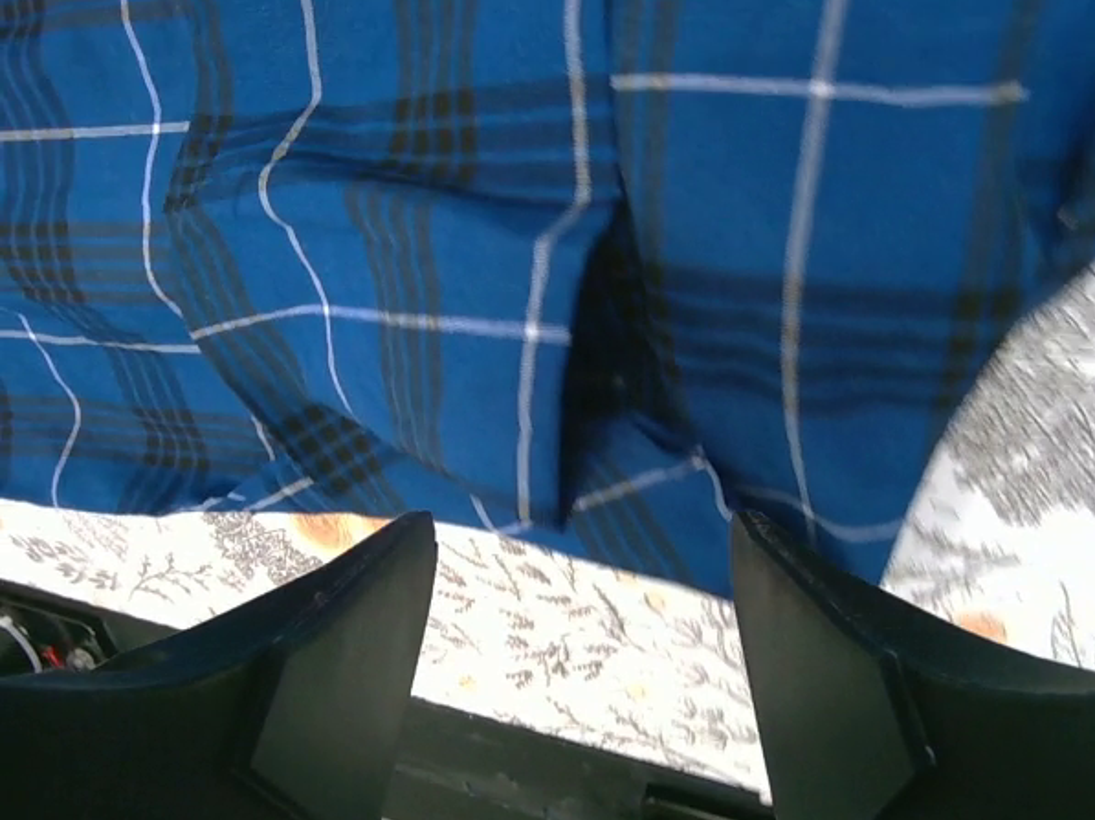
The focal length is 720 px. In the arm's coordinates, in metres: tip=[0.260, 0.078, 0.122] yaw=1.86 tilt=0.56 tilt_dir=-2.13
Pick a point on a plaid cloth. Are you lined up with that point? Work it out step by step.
Plaid cloth: pixel (580, 268)
Where the gripper would land: (685, 389)
Offset right in the image ≈ -0.024 m
Offset up in the image ≈ 0.038 m
Image right, in the arm's axes = (cos(yaw), sin(yaw)) = (cos(1.86), sin(1.86)) = (-0.285, 0.958)
Image up, in the arm's axes = (-sin(yaw), cos(yaw)) = (-0.958, -0.285)
Move = offset right · image right + offset up · image up = -0.024 · (-0.285, 0.958) + 0.038 · (-0.958, -0.285) = (-0.030, -0.034) m
Target = tip + move = (0.260, 0.078) + (-0.030, -0.034) = (0.230, 0.044) m
Length of the move = √((-0.030)² + (-0.034)²) = 0.045 m
Lined up (within 0.02 m)? 0.045 ≥ 0.02, so no
